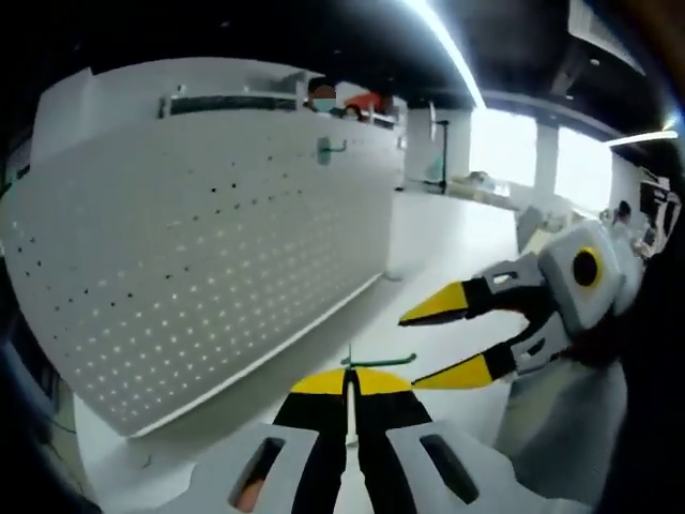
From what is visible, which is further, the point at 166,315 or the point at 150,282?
the point at 166,315

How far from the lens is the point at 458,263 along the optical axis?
66.2 cm

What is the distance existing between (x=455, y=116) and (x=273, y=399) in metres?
5.747

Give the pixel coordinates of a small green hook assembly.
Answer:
(379, 363)

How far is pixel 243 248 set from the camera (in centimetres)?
26.5

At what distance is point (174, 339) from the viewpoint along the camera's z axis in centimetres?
20.8

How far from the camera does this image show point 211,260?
232 millimetres

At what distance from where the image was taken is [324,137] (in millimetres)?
312

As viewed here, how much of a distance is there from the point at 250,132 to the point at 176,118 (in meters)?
0.096

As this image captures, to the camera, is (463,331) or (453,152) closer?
(463,331)

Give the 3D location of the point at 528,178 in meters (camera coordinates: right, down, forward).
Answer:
(3.948, -1.810, 3.502)

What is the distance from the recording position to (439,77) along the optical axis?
2.986m

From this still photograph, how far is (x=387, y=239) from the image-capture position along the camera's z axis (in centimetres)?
58.5

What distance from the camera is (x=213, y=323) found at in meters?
0.253

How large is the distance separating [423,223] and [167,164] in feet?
3.428

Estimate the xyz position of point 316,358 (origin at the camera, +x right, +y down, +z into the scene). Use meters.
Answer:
(-0.050, 0.162, 0.358)

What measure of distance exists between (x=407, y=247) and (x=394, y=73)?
4.121 m

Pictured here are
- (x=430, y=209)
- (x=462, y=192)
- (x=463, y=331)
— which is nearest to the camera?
(x=463, y=331)

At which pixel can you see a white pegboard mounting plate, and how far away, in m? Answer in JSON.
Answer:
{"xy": [214, 246], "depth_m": 0.231}
